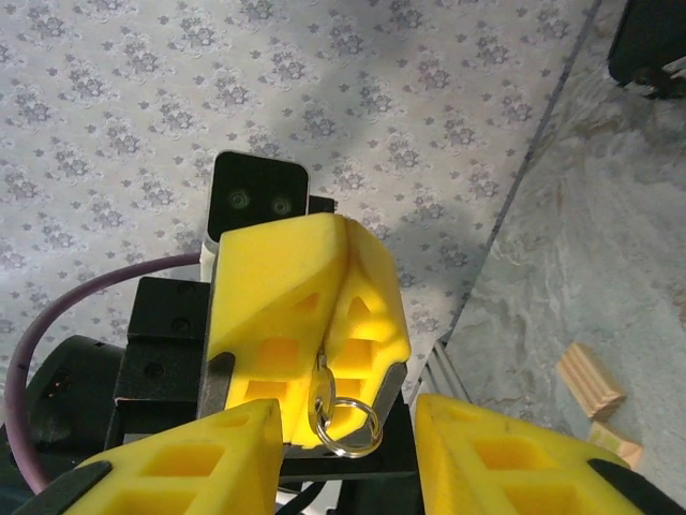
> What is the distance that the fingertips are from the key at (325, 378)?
About 10 mm.
